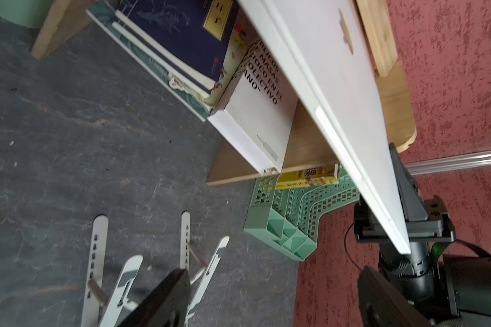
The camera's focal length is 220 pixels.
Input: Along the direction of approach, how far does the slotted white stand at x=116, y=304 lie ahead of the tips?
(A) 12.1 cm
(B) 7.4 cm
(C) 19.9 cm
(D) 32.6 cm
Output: (A) 12.1 cm
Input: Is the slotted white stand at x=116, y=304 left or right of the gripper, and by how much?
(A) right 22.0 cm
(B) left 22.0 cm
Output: (B) left 22.0 cm
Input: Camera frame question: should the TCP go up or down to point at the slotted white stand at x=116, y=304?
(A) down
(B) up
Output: (A) down
